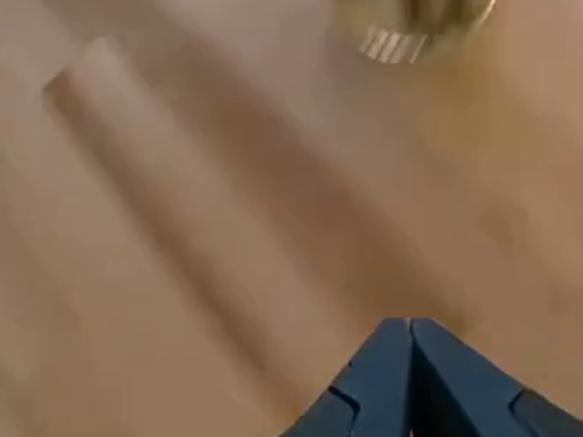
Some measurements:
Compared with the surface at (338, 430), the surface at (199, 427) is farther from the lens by 18.4 cm.
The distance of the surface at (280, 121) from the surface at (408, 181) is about 6.6 cm.
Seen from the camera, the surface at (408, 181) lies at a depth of 24.5 cm.
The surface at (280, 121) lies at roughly 26.8 cm from the camera.
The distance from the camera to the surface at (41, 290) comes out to 28.2 cm.
